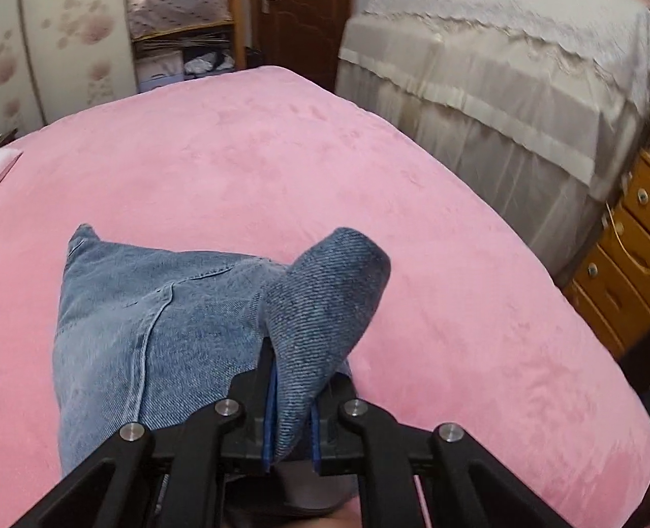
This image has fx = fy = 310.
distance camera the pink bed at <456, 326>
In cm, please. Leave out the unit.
32.4
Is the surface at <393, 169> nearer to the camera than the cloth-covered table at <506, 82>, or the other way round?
surface at <393, 169>
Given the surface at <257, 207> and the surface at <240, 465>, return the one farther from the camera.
surface at <257, 207>
